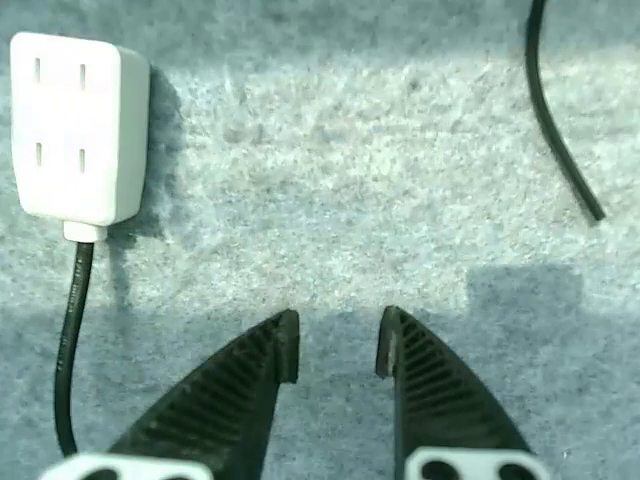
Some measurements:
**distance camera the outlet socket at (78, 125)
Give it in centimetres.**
about 11.9 cm

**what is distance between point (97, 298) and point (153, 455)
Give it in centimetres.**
about 9.5 cm

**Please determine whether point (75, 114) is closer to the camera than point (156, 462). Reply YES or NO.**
NO

